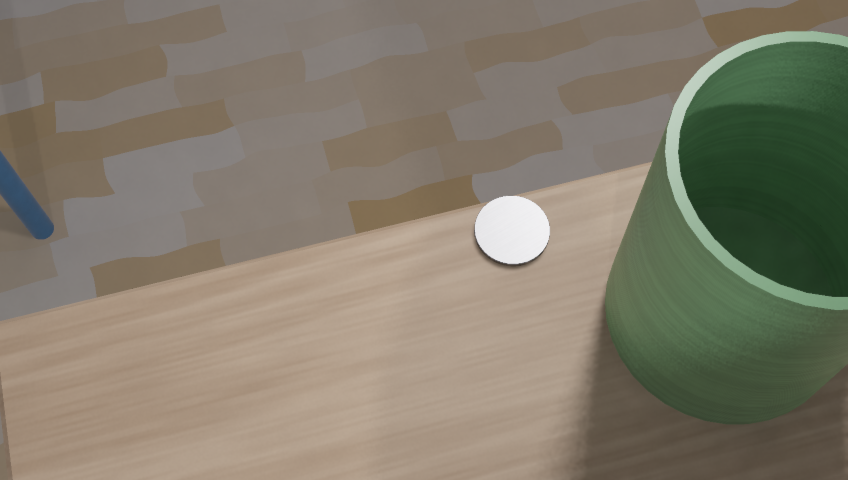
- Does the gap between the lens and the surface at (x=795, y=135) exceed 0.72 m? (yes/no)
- no
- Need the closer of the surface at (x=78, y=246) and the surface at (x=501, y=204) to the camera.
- The surface at (x=501, y=204) is nearer the lens.
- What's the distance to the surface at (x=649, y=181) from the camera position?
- About 0.281 m.
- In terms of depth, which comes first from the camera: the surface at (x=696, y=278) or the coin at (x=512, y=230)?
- The surface at (x=696, y=278) is closest.
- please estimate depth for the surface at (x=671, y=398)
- 0.328 m or so.
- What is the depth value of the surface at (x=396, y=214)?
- Estimated at 1.342 m.
